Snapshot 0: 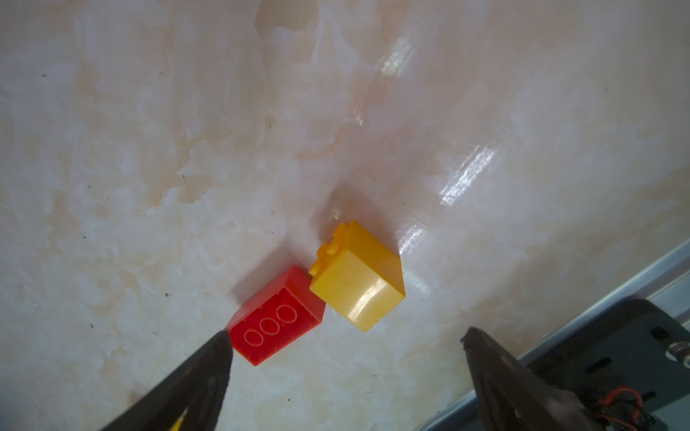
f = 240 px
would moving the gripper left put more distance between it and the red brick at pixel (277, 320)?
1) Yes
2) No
2

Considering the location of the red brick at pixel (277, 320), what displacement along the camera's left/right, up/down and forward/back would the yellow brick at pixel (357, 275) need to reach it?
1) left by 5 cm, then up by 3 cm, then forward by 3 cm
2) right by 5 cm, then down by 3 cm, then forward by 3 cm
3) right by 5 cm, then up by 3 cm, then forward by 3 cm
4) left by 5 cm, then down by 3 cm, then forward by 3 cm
4

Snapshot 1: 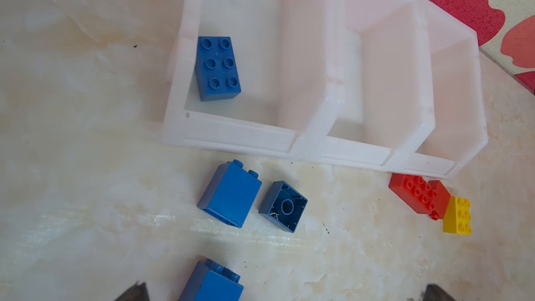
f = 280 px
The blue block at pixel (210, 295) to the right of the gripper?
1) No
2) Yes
1

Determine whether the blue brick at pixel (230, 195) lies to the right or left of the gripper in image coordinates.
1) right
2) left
2

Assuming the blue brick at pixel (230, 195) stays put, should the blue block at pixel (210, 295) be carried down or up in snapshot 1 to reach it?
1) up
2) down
1

